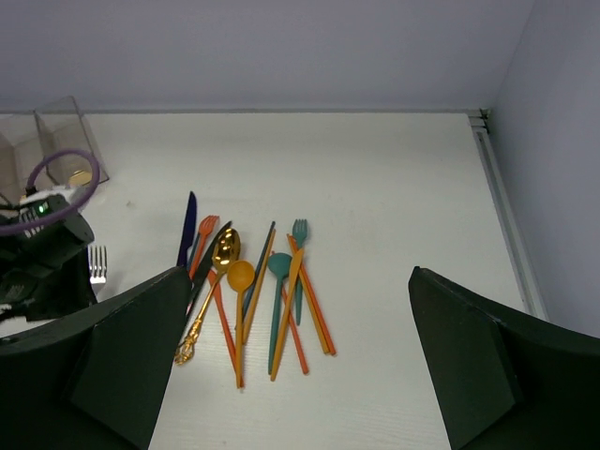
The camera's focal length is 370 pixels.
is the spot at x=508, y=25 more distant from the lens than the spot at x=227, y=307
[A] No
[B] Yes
B
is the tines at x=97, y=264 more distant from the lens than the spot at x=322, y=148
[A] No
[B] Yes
A
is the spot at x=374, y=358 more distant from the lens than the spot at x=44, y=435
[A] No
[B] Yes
B
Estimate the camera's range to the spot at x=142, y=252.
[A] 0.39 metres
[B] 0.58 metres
B
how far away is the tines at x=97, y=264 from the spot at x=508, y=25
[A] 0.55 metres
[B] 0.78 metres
B
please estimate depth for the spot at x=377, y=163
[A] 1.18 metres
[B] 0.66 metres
B
